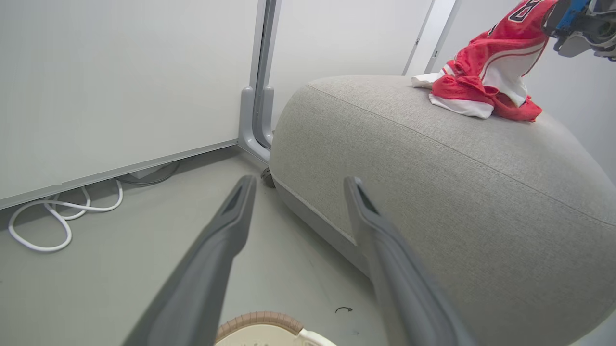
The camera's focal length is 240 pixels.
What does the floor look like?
Plain, smooth and grey
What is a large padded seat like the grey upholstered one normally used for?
Sitting on
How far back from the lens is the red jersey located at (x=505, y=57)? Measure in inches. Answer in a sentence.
In camera coordinates, the red jersey located at (x=505, y=57) has a depth of 13.8 inches.
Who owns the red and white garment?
Can't tell from the photo
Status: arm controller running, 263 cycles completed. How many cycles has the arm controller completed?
263 cycles
